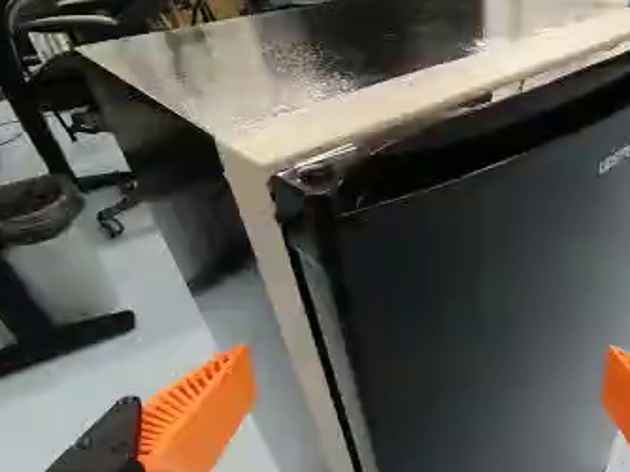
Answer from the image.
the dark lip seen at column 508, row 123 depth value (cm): 22.5
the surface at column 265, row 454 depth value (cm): 96.2
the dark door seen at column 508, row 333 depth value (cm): 27.7
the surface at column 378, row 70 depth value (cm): 28.2
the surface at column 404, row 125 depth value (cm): 20.5
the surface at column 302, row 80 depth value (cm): 28.5
